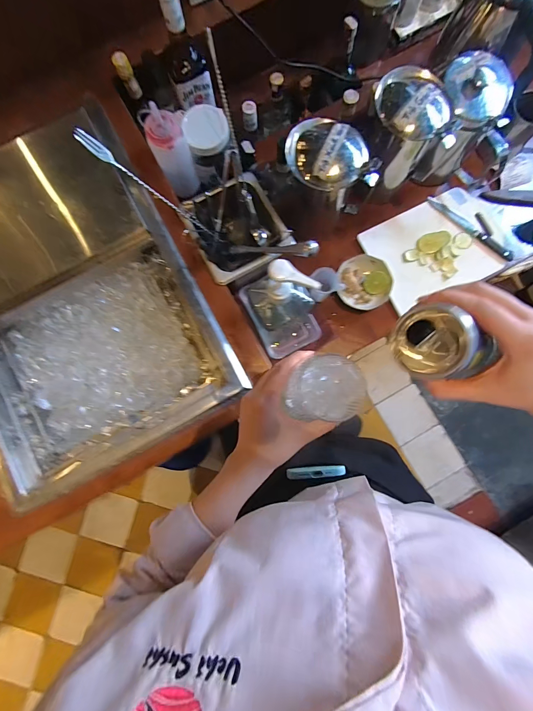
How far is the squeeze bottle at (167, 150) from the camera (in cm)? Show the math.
Edges: (153, 102), (180, 199)
Actual size: about 18.6 cm
Apparent size = sqrt((180 - 153)^2 + (199 - 102)^2) = 101 px
Focal length: about 320 px
Depth = focal length * actual size / apparent size = 320 * 18.6 / 101 = 58.9 cm
